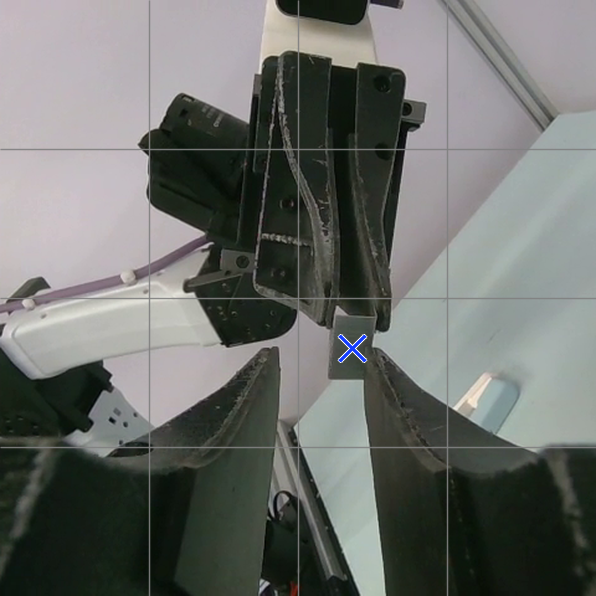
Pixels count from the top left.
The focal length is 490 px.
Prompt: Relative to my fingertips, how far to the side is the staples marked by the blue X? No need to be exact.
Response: I need to move sideways to line up with the staples marked by the blue X, and the move is 1 cm to the right.

